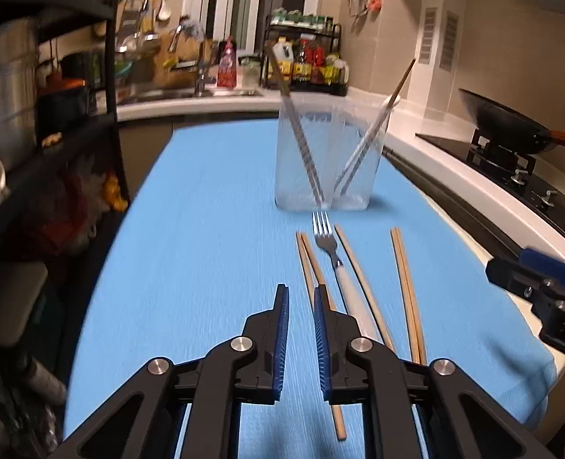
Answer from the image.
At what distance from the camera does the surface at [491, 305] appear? 0.233 m
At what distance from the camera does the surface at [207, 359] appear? 0.070 m
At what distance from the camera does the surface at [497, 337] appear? 0.196 m
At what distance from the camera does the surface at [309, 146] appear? 0.332 m
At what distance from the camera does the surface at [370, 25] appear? 0.921 m
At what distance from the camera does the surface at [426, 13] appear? 0.796 m
